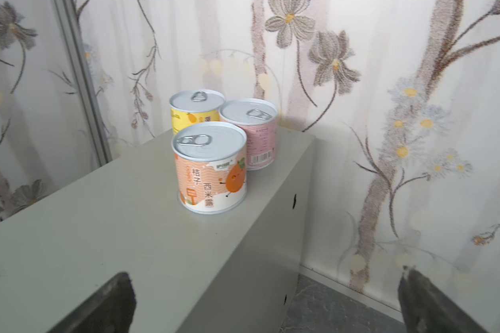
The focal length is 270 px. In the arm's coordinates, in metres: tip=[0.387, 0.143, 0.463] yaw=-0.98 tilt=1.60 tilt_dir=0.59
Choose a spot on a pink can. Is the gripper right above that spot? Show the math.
Pink can: at (251, 113)
Where the gripper would land: below the picture
Gap right in the picture ≈ -0.011 m
Gap up in the picture ≈ 0.254 m
Picture right, in the arm's axes = (cos(yaw), sin(yaw)) = (cos(-0.98), sin(-0.98)) = (0.557, -0.830)
Picture up, in the arm's axes = (-sin(yaw), cos(yaw)) = (0.830, 0.557)
Move = gap right × picture right + gap up × picture up = -0.011 × (0.557, -0.830) + 0.254 × (0.830, 0.557) = (0.205, 0.151) m
Goal = tip + move = (0.387, 0.143) + (0.205, 0.151) = (0.592, 0.294) m
Length of the move = √(0.205² + 0.151²) = 0.255 m
Lined up (within 0.02 m)? 0.255 ≥ 0.02, so no
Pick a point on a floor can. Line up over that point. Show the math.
Floor can: at (209, 145)
Where the gripper would land: below the picture
Gap right in the picture ≈ -0.052 m
Gap up in the picture ≈ 0.177 m
Picture right, in the arm's axes = (cos(yaw), sin(yaw)) = (cos(-0.98), sin(-0.98)) = (0.557, -0.830)
Picture up, in the arm's axes = (-sin(yaw), cos(yaw)) = (0.830, 0.557)
Move = gap right × picture right + gap up × picture up = -0.052 × (0.557, -0.830) + 0.177 × (0.830, 0.557) = (0.118, 0.142) m
Goal = tip + move = (0.387, 0.143) + (0.118, 0.142) = (0.505, 0.285) m
Length of the move = √(0.118² + 0.142²) = 0.185 m
Already lined up (within 0.02 m)? 0.185 ≥ 0.02, so no
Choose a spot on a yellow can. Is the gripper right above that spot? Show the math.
Yellow can: at (196, 105)
Where the gripper would land: below the picture
Gap right in the picture ≈ -0.085 m
Gap up in the picture ≈ 0.273 m
Picture right, in the arm's axes = (cos(yaw), sin(yaw)) = (cos(-0.98), sin(-0.98)) = (0.557, -0.830)
Picture up, in the arm's axes = (-sin(yaw), cos(yaw)) = (0.830, 0.557)
Move = gap right × picture right + gap up × picture up = -0.085 × (0.557, -0.830) + 0.273 × (0.830, 0.557) = (0.179, 0.223) m
Goal = tip + move = (0.387, 0.143) + (0.179, 0.223) = (0.566, 0.366) m
Length of the move = √(0.179² + 0.223²) = 0.286 m
Lined up (within 0.02 m)? 0.286 ≥ 0.02, so no
